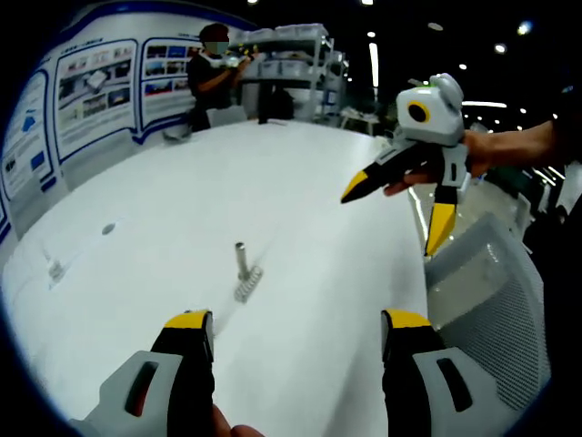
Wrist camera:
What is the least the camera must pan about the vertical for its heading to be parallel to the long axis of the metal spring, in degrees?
approx. 18 degrees
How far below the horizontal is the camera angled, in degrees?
approx. 36 degrees
